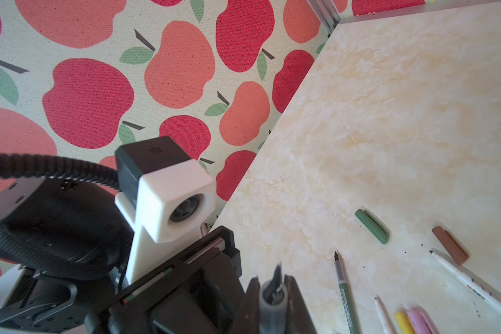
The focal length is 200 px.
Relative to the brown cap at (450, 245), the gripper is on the left.
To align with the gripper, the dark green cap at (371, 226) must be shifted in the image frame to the left.
